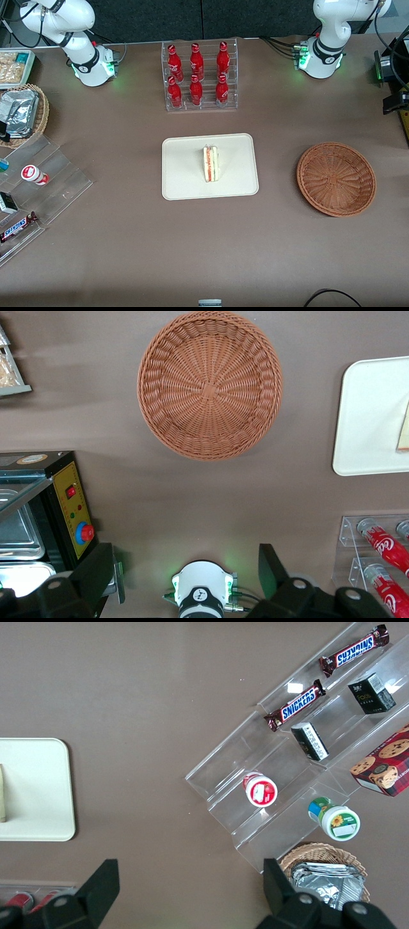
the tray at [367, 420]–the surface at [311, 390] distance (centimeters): 15.1
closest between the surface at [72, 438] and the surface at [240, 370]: surface at [240, 370]
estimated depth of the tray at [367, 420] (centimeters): 56.5
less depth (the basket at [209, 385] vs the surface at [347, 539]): basket at [209, 385]
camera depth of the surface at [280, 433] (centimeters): 58.6
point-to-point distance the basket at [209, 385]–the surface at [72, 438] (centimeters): 36.2
